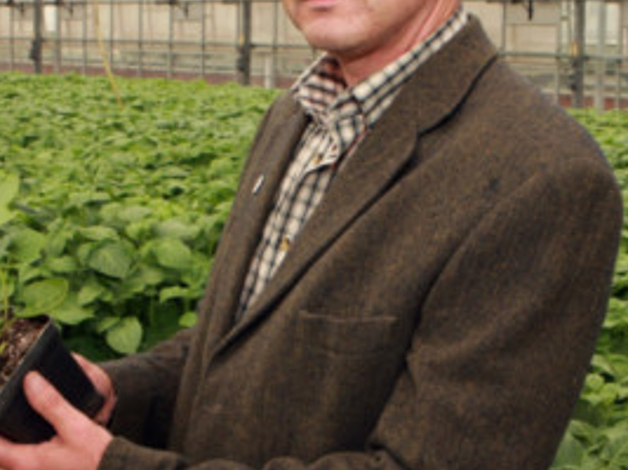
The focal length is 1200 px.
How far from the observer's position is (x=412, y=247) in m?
1.27

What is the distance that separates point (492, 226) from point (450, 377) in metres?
0.15

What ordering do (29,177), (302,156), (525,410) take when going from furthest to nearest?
(29,177) → (302,156) → (525,410)

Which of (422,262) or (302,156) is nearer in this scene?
(422,262)

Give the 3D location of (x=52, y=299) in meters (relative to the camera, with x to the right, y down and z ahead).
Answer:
(-0.36, 0.09, 1.62)

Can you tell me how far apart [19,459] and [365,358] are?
406 mm

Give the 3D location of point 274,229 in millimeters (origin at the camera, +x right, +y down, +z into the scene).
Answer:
(-52, -8, 1551)

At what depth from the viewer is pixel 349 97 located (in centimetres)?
146

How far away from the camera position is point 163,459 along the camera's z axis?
127 centimetres

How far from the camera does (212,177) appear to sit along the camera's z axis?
15.9 ft

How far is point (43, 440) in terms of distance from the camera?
1344 mm

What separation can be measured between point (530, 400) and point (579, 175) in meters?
0.23

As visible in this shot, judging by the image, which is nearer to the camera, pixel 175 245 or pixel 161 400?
pixel 161 400

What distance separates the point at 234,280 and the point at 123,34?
21.9 meters

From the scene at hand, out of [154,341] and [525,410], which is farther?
[154,341]

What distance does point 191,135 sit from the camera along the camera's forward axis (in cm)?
626

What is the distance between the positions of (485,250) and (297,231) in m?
0.35

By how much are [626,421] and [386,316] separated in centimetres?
120

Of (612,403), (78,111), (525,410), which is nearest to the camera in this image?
(525,410)

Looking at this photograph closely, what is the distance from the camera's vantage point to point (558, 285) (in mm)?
1210

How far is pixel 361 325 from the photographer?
128 cm

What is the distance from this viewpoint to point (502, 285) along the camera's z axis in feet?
3.96

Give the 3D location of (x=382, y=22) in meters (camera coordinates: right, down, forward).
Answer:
(0.08, -0.24, 1.38)
